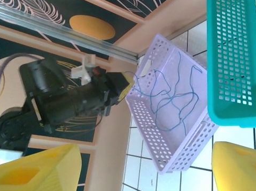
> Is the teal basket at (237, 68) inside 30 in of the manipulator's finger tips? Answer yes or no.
Yes.
